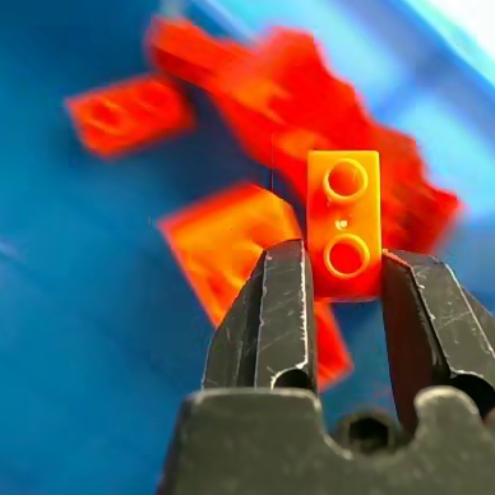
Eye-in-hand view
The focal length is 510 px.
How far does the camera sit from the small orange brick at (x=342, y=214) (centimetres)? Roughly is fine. about 11 centimetres
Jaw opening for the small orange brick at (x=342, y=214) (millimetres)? about 16 millimetres
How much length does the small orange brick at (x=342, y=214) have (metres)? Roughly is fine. about 0.03 metres
